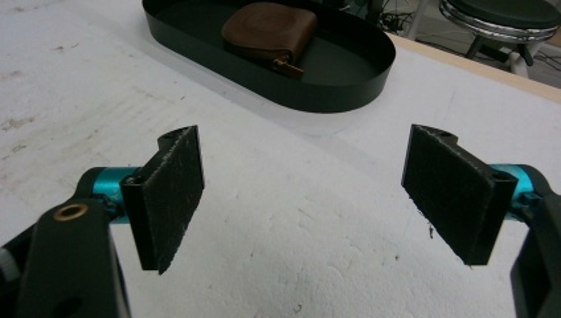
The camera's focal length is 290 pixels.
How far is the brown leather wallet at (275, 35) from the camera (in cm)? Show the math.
Actual size ≈ 8.5 cm
Edges: (227, 21), (304, 44)
Apparent size = sqrt((304 - 227)^2 + (44 - 21)^2) = 80 px
Depth = focal length * actual size / apparent size = 290 * 8.5 / 80 = 30.8 cm
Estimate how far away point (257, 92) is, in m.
0.265
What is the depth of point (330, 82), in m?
0.288
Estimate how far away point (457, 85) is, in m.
0.300
